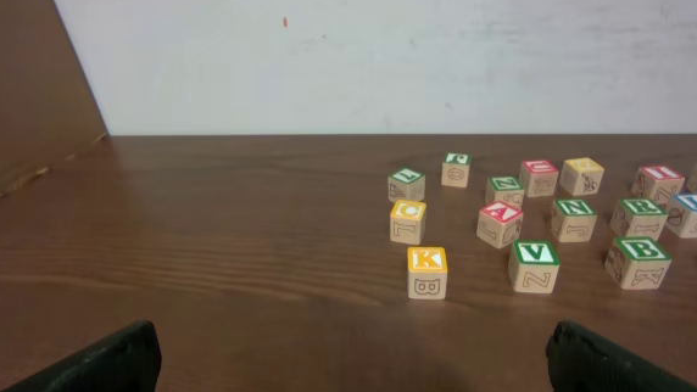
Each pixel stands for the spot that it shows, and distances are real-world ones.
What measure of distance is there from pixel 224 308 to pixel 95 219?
0.802 ft

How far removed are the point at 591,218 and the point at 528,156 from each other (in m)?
0.185

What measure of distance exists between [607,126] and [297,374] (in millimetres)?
549

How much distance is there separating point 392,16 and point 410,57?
0.059m

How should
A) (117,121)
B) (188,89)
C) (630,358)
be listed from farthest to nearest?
1. (117,121)
2. (188,89)
3. (630,358)

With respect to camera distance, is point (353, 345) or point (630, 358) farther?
point (353, 345)

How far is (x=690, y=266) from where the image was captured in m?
0.329

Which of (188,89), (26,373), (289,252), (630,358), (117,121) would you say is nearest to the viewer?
(630,358)

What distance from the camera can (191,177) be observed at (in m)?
0.536

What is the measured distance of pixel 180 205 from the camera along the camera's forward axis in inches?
18.64

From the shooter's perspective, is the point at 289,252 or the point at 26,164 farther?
the point at 26,164

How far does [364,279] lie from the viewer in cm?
34.3

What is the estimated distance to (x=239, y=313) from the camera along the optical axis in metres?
0.318

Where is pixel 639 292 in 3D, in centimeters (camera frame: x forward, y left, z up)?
(30.9, -23.1, -7.7)

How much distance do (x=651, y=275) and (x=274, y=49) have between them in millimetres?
520

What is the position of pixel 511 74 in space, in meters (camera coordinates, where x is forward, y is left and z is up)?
(0.548, -0.225, 0.168)

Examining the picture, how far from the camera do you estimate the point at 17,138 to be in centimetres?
54.5

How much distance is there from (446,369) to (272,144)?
44.1cm

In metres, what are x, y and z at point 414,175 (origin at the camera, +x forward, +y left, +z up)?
(0.433, -0.072, 0.022)

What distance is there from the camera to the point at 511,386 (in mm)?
249

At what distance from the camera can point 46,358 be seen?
29.2cm

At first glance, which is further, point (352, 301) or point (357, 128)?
point (357, 128)

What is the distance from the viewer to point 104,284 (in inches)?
14.19
